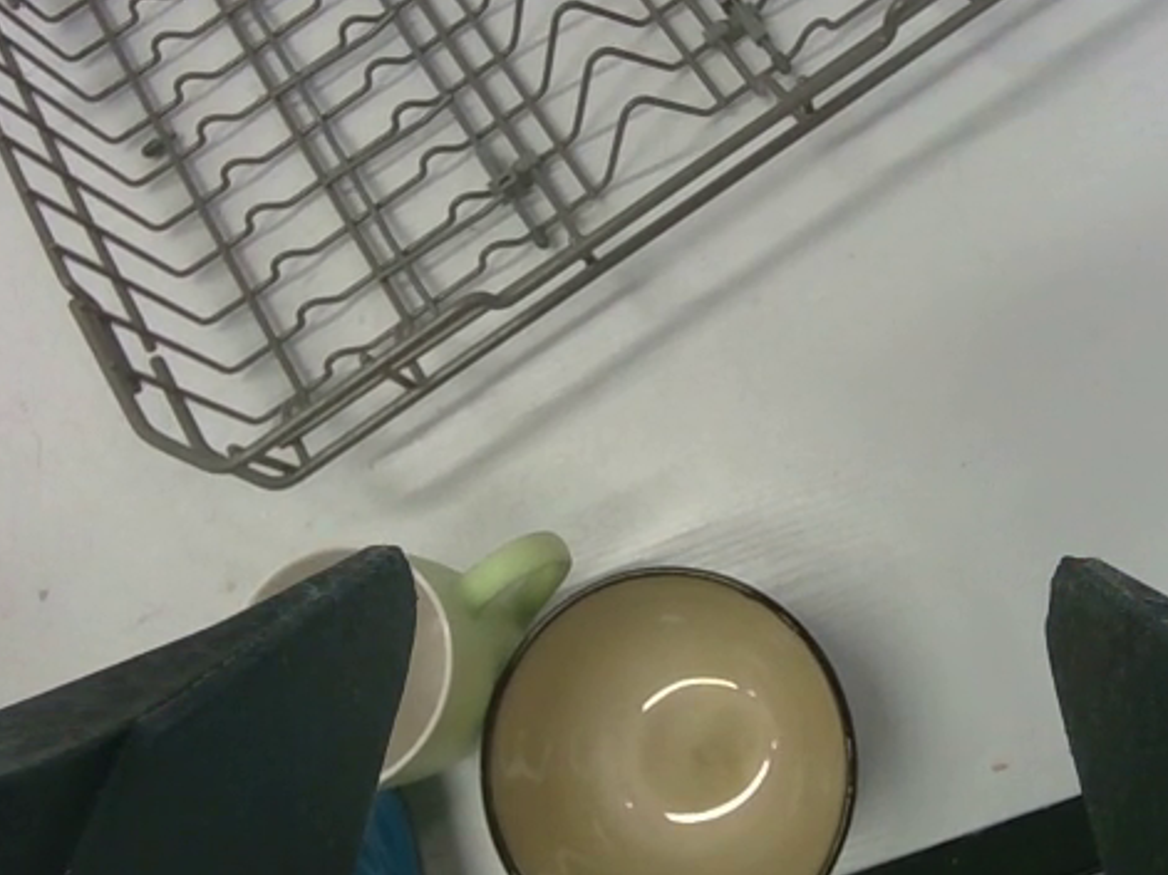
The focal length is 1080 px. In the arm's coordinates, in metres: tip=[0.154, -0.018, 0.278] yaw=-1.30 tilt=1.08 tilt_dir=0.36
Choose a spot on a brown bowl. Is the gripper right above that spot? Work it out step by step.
Brown bowl: pixel (670, 742)
Spot straight below the gripper: (854, 625)
Gap right in the picture: about -0.070 m
Gap up in the picture: about -0.044 m
Picture right, in the arm's axes = (cos(yaw), sin(yaw)) = (cos(-1.30), sin(-1.30)) = (0.267, -0.964)
Picture up, in the arm's axes = (-sin(yaw), cos(yaw)) = (0.964, 0.267)
Move = gap right * picture right + gap up * picture up = -0.070 * (0.267, -0.964) + (-0.044) * (0.964, 0.267) = (-0.061, 0.056) m
Target = tip + move = (0.154, -0.018) + (-0.061, 0.056) = (0.093, 0.038) m
Length of the move = sqrt((-0.061)^2 + 0.056^2) = 0.083 m
Lined up (within 0.02 m)? 0.083 >= 0.02, so no
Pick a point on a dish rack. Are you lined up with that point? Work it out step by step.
Dish rack: pixel (370, 73)
Spot straight below the gripper: (854, 625)
Gap right in the picture: about -0.221 m
Gap up in the picture: about 0.255 m
Picture right, in the arm's axes = (cos(yaw), sin(yaw)) = (cos(-1.30), sin(-1.30)) = (0.267, -0.964)
Picture up, in the arm's axes = (-sin(yaw), cos(yaw)) = (0.964, 0.267)
Move = gap right * picture right + gap up * picture up = -0.221 * (0.267, -0.964) + 0.255 * (0.964, 0.267) = (0.187, 0.281) m
Target = tip + move = (0.154, -0.018) + (0.187, 0.281) = (0.341, 0.263) m
Length of the move = sqrt(0.187^2 + 0.281^2) = 0.338 m
Lined up (within 0.02 m)? 0.338 >= 0.02, so no
